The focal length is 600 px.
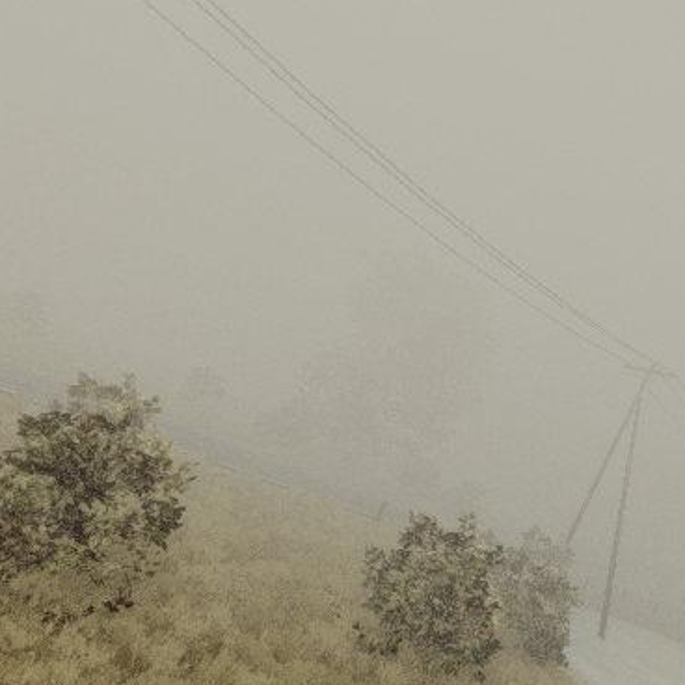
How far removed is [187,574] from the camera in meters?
9.59

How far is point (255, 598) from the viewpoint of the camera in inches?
393

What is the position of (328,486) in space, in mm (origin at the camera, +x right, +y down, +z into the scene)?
(-532, 7437, 29547)

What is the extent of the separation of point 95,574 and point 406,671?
5.07m

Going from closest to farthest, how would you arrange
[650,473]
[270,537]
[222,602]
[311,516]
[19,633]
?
[19,633]
[222,602]
[270,537]
[311,516]
[650,473]

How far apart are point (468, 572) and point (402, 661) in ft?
6.31

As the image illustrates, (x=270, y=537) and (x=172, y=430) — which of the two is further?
(x=172, y=430)

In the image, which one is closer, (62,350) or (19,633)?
(19,633)

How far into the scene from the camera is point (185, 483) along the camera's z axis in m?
7.64

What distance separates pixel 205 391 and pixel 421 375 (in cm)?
1545

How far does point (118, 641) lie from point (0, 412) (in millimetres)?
11078

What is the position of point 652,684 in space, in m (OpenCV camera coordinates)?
(10.94, 12.20, 18.35)

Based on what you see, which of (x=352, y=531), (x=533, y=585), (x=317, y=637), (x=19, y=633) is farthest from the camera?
(x=352, y=531)

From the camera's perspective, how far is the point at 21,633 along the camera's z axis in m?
6.16

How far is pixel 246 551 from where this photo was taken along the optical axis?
1380cm

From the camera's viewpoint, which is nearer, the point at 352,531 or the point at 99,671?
the point at 99,671

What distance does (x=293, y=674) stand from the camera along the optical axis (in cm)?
774

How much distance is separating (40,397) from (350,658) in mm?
15444
